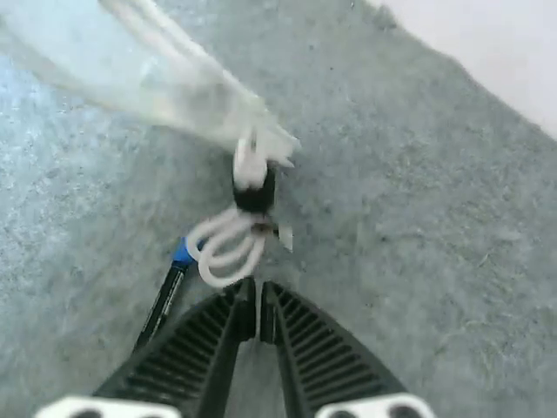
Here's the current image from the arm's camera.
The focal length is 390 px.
The spot at (159, 373) appears at a camera distance of 8.5 cm.
Between the spot at (72, 110) and the spot at (459, 48), the greater distance from the camera belongs to the spot at (459, 48).
How much farther the spot at (440, 34) is than the spot at (191, 351) from the camera: 28.7 cm.
Seen from the camera, the spot at (421, 369) lies at a depth of 22.8 cm.
The spot at (92, 113) has a depth from the camera of 28.5 cm.
